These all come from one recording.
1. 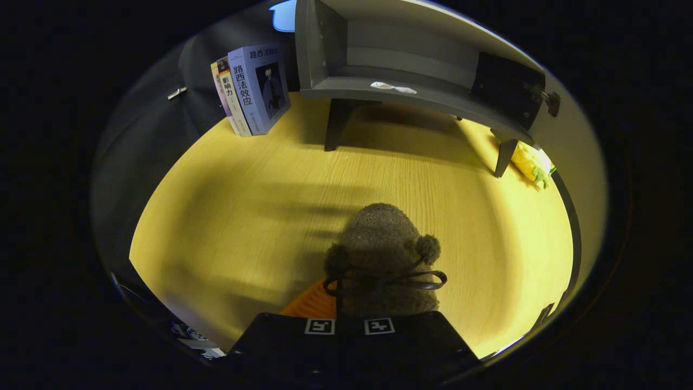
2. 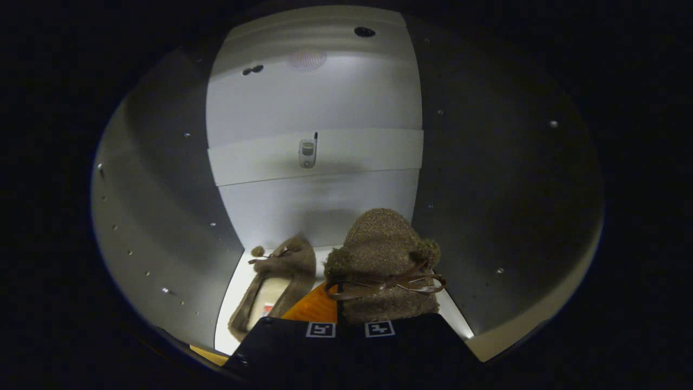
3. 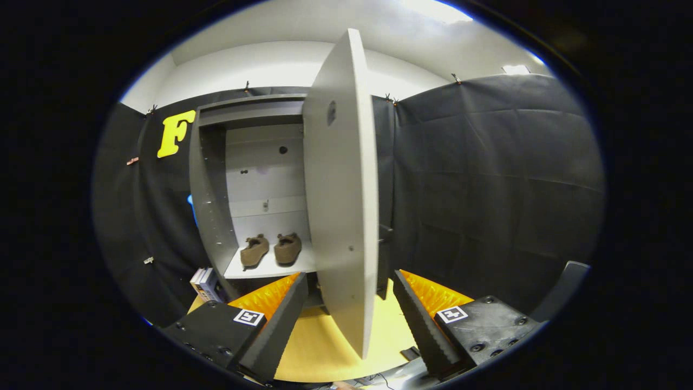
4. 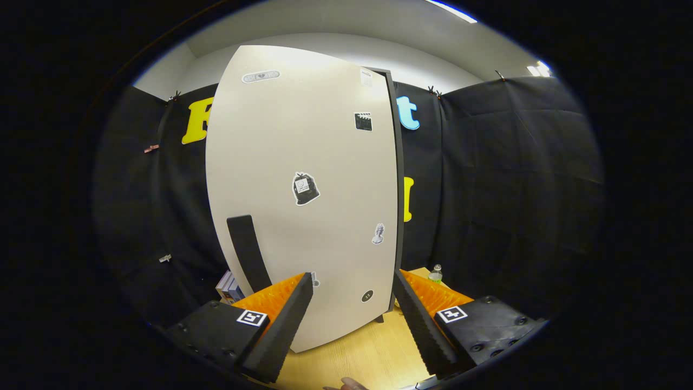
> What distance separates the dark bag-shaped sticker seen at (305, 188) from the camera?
9.9 in
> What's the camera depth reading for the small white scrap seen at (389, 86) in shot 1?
6.9 in
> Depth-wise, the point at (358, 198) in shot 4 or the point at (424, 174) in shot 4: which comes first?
the point at (358, 198) in shot 4
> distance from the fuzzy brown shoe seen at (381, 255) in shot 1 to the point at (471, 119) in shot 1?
8.3 in
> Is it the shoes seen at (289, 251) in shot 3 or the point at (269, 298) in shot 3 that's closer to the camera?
the point at (269, 298) in shot 3
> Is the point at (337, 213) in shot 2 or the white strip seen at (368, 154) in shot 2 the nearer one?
the white strip seen at (368, 154) in shot 2
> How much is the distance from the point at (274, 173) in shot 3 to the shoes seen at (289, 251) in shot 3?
14.6 in
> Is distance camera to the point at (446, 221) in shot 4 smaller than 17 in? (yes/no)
no
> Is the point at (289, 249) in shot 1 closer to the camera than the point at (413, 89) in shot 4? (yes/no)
yes
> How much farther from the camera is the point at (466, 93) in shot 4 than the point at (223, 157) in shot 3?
6.8 in
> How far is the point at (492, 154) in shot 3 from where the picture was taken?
24.0 in
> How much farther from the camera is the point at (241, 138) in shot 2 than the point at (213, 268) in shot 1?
1.6 in
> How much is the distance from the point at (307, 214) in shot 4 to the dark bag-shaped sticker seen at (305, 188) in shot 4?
1.7 in
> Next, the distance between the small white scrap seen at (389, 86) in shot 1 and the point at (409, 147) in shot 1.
5.8 in
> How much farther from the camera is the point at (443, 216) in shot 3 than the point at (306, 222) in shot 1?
27.9 in
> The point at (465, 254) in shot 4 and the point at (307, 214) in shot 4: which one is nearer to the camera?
the point at (307, 214) in shot 4
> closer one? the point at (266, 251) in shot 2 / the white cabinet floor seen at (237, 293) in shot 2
the white cabinet floor seen at (237, 293) in shot 2
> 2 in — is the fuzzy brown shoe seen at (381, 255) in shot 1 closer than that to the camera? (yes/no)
no
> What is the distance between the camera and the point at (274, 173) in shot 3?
26.8 in
